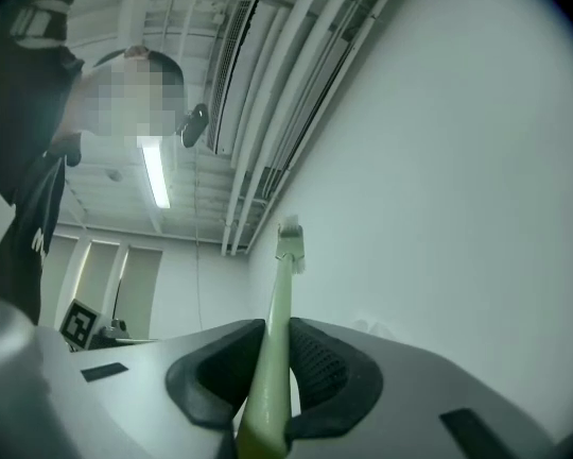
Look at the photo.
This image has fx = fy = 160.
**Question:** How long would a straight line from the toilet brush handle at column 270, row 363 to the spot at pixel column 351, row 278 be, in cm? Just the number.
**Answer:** 76.8

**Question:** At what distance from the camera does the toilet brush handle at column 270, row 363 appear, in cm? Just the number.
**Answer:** 7.8

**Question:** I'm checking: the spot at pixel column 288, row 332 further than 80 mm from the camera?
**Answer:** yes

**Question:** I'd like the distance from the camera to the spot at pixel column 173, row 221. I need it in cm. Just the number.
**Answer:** 247.0

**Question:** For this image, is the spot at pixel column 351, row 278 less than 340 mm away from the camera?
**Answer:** no

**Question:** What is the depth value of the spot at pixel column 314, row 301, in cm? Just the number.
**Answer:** 98.8

